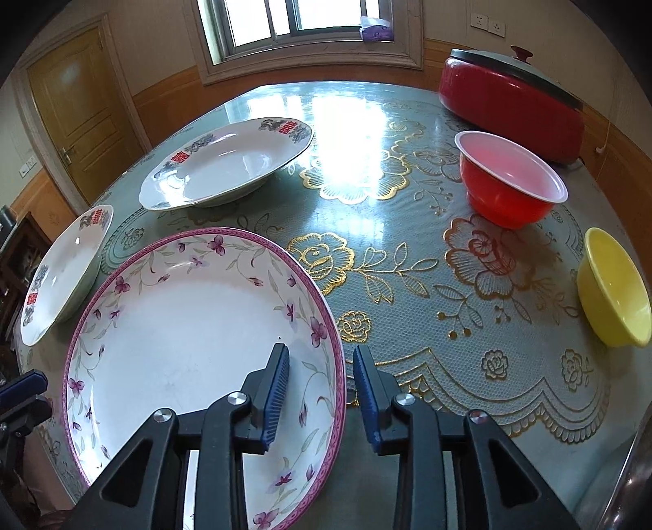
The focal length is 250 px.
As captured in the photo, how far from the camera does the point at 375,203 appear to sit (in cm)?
21.3

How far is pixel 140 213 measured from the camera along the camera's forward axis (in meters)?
0.262

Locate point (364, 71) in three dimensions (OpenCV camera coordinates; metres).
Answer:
(0.220, -1.082, 0.914)

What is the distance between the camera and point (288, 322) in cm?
14.1

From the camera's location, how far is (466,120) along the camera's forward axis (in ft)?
1.143

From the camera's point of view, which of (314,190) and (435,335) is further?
(314,190)

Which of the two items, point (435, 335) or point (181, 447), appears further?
point (435, 335)

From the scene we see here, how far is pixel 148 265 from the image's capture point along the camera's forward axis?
169 millimetres

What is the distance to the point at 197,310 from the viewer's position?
0.519ft

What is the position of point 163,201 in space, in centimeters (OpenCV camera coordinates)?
(-16.0, -8.5, 21.0)

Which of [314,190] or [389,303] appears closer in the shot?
[389,303]

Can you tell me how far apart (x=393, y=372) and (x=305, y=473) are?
7.3 centimetres

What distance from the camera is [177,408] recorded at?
12.4 centimetres

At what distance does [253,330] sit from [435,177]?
0.235 metres

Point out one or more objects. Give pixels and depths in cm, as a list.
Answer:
- flowered plate (183,326): 15.4 cm

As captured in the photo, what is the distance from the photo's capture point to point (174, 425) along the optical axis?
0.063 metres

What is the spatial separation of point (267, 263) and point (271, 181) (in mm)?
138

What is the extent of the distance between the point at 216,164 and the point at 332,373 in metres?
0.288
